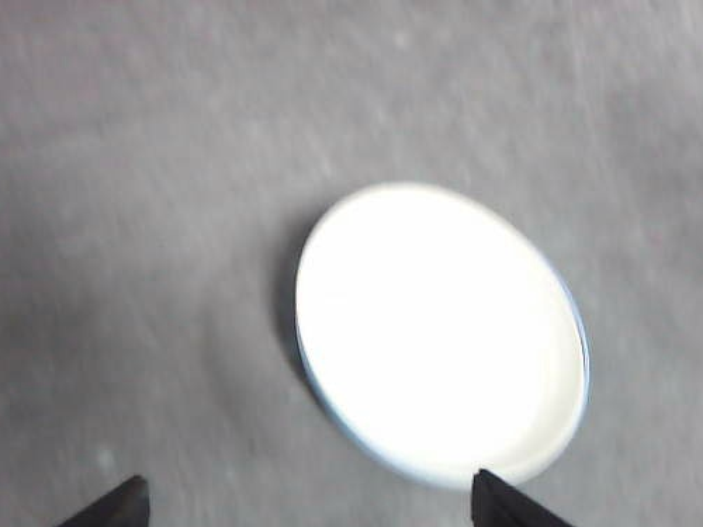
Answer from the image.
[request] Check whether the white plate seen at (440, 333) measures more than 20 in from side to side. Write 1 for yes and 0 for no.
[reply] 0
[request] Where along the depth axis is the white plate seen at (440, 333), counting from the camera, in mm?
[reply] The range from the camera to the white plate seen at (440, 333) is 432 mm.
